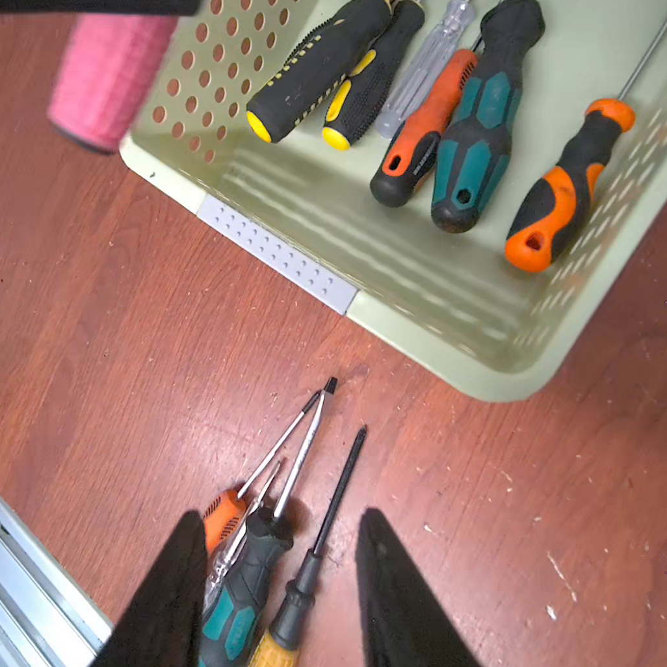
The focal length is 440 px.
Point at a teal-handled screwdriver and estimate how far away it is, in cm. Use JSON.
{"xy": [229, 623], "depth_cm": 22.5}
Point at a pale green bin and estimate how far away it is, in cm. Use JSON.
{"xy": [251, 22], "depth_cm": 25.6}
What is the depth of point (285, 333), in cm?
25.8
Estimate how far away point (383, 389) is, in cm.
23.3
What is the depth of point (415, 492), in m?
0.220
